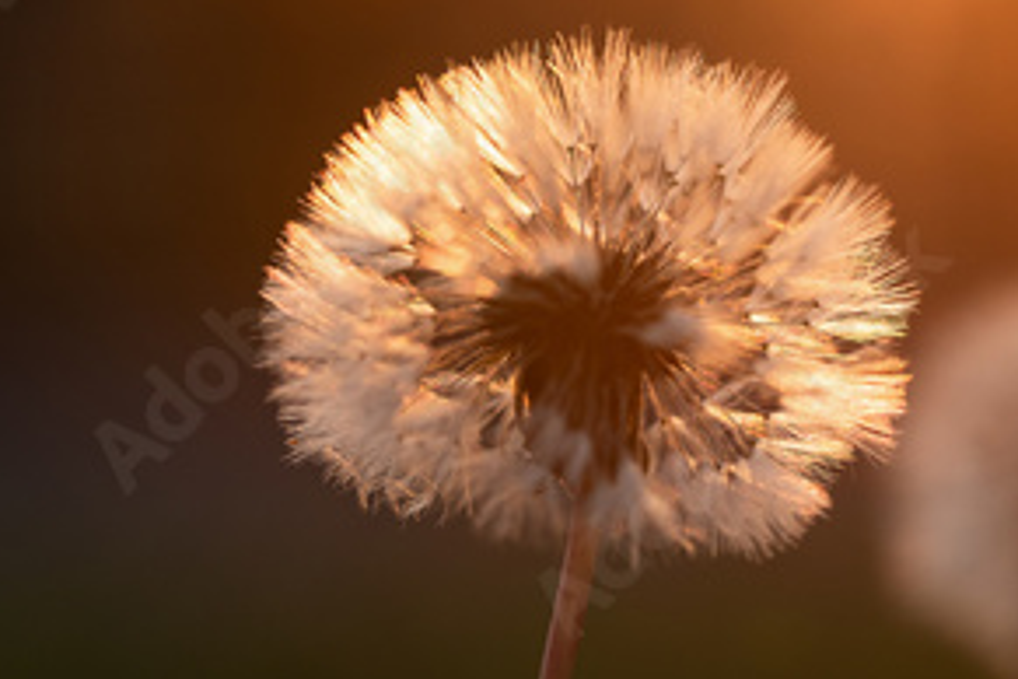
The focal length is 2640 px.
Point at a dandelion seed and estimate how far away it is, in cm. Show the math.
Pixel: (589, 302)
Endpoints: (274, 281), (904, 323)
Size in the image = √((904 - 274)² + (323 - 281)²) = 631 px
Real size ≈ 4.4 cm
Depth = focal length · real size / size in the image = 2640 · 4.4 / 631 = 18.4 cm
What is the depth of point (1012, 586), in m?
0.205
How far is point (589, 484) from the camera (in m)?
0.173
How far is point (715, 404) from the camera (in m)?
0.184
